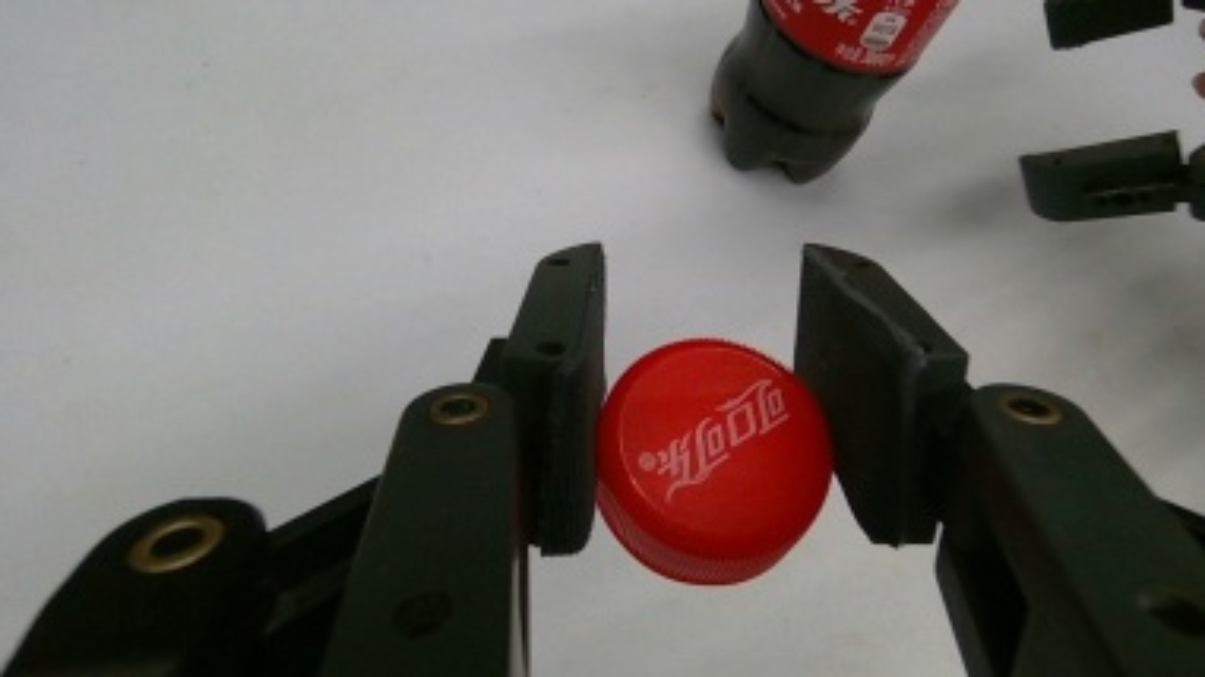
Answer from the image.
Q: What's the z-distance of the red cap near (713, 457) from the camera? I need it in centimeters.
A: 8.8 cm
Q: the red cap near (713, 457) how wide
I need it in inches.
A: 1.2 in
